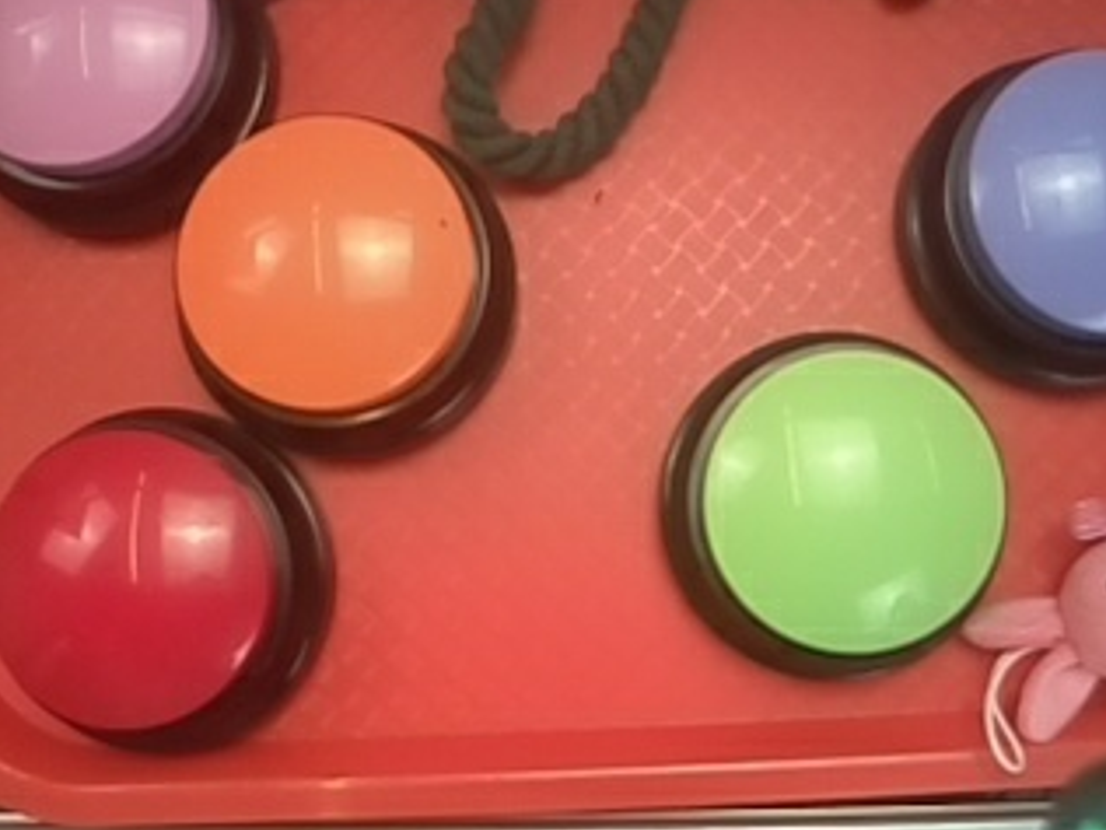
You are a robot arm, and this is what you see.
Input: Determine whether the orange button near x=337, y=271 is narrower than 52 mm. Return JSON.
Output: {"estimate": false}
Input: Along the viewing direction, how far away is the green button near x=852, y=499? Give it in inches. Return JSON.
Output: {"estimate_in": 10.6}
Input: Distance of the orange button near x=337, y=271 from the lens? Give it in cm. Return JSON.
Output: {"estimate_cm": 27.3}
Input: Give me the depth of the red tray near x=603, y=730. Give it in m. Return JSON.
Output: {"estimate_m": 0.294}
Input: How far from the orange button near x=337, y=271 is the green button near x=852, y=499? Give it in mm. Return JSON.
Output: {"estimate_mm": 132}
